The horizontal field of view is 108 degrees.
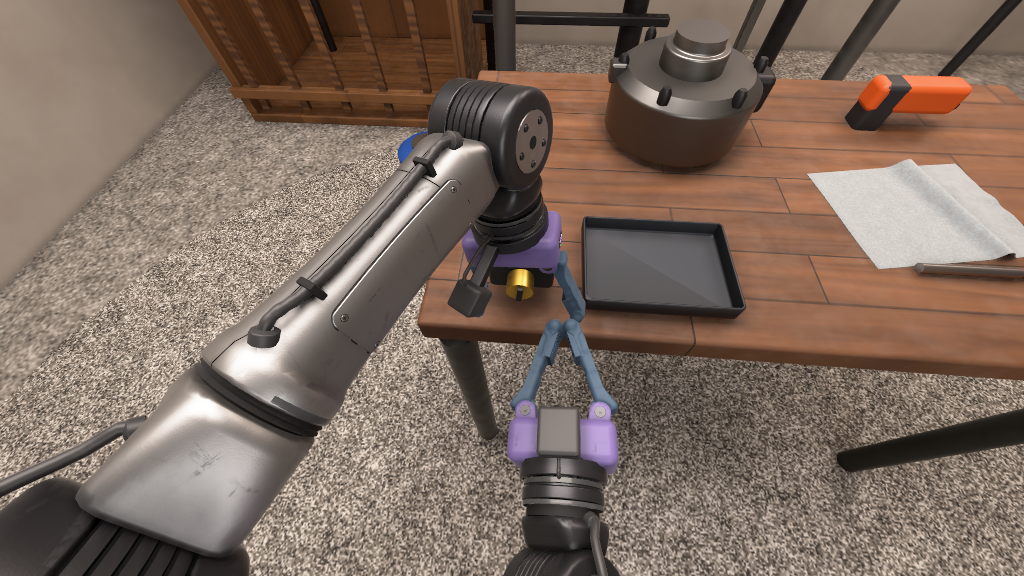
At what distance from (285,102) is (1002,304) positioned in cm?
278.6

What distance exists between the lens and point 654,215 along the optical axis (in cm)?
64.9

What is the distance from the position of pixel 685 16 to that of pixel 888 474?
2.575 metres

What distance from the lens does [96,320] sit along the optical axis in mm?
1451

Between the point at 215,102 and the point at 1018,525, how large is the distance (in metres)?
3.840

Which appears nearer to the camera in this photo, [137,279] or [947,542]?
[947,542]

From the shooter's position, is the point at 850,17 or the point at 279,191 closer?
the point at 279,191

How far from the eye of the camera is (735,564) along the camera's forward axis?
1.011 meters

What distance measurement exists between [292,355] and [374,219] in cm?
7.7

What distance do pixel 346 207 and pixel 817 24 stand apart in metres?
3.009

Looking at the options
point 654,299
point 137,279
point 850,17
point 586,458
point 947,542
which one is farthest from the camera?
point 850,17

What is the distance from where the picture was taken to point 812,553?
40.19 inches

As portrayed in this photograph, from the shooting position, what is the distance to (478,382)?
74.0 cm

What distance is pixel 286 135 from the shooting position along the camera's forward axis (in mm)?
2060

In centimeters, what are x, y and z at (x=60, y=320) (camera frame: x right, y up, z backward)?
(-175.0, -12.6, -145.4)

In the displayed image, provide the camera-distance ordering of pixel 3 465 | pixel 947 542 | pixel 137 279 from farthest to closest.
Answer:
pixel 137 279
pixel 3 465
pixel 947 542

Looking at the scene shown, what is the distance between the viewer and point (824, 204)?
2.151ft

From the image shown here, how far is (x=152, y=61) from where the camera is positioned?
206.0cm

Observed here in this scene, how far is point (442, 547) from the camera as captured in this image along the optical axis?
104.2 centimetres

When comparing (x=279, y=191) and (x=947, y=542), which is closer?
(x=947, y=542)

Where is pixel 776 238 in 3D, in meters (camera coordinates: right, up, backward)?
(0.435, 0.081, -0.617)

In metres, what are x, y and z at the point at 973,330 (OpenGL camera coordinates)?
(0.643, -0.059, -0.523)

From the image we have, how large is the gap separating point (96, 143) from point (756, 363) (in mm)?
3080
